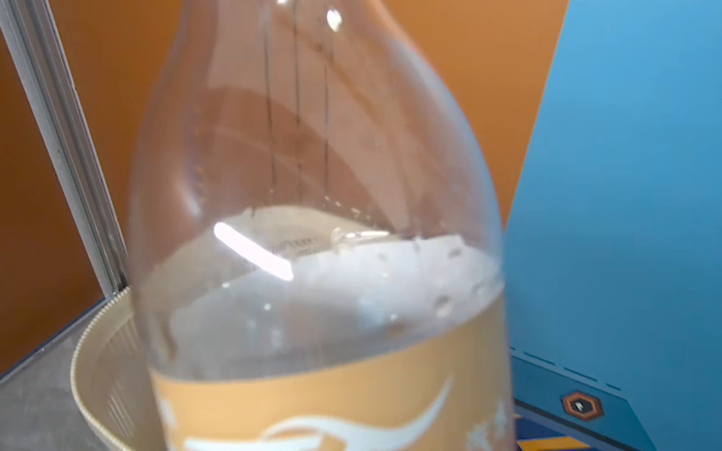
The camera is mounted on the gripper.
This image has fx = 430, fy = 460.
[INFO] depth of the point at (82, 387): 273 millimeters
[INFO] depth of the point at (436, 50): 374 millimeters
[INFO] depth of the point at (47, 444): 542 millimeters
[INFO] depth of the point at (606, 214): 379 millimeters
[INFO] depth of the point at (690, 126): 320 millimeters
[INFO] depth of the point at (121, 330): 328 millimeters
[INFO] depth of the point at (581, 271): 416 millimeters
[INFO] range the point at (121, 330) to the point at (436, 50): 330 millimeters
